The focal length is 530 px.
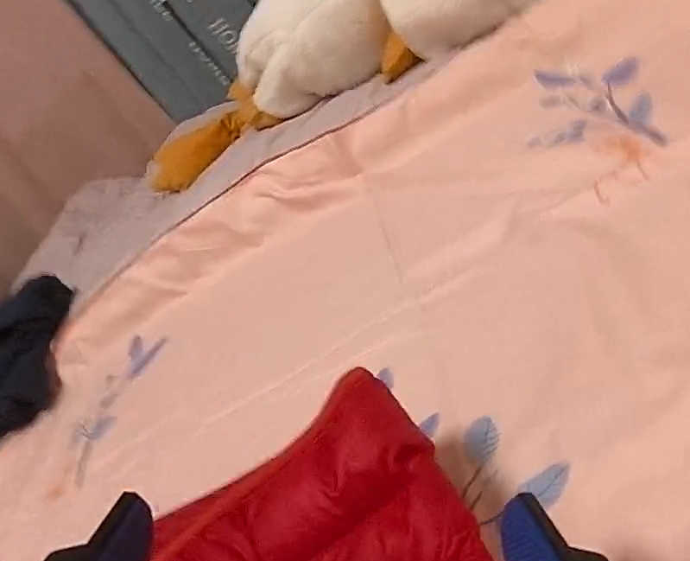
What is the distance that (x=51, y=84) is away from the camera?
1.21 metres

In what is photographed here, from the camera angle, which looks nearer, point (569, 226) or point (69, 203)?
point (569, 226)

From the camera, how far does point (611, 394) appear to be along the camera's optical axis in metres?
0.22

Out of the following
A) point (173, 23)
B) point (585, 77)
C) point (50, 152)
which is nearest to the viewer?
point (585, 77)

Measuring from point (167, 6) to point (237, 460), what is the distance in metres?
1.20

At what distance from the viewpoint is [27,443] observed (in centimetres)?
66.2

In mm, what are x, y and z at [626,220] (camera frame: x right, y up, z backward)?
(169, 41, -289)

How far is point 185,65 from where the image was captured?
1222 mm

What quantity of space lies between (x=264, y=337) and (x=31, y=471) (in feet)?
1.34

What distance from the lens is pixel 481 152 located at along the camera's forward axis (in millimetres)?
464

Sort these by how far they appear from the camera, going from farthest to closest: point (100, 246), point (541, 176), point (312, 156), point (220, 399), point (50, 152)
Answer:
point (50, 152), point (100, 246), point (312, 156), point (220, 399), point (541, 176)

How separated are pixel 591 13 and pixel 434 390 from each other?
18.30 inches

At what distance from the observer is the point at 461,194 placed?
427 millimetres

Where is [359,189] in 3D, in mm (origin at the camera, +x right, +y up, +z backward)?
(16, 95, -554)

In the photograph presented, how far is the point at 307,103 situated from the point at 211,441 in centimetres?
51.3

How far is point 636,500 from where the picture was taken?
0.17m

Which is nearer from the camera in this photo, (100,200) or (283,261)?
(283,261)

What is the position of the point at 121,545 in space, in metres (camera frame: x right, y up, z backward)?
(-0.043, -0.049, -0.086)

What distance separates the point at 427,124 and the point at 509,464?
0.41 meters

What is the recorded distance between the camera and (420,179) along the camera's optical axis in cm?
49.3

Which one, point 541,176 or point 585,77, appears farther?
point 585,77

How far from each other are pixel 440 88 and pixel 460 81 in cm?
2.3

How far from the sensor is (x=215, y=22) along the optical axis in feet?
3.88
